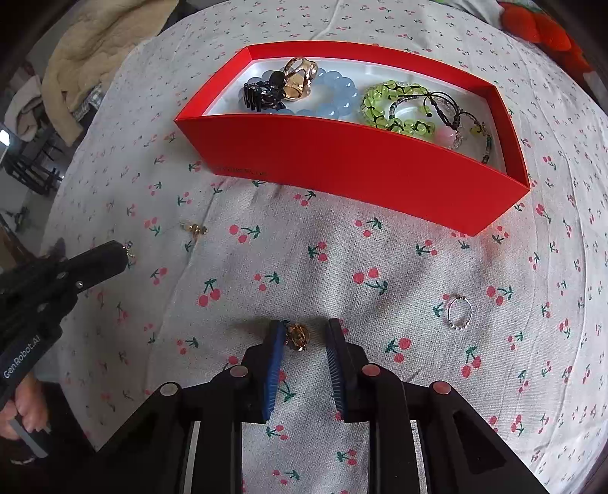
- depth of pixel x=477, y=304: 10 centimeters
- distance between pixel x=417, y=136 and pixel x=442, y=160: 3 centimeters
- camera-to-pixel x=392, y=398 distance: 6 centimeters
- camera range to pixel x=442, y=160: 7 centimeters
- closer one (pixel x=417, y=136, pixel x=185, y=346): pixel x=417, y=136
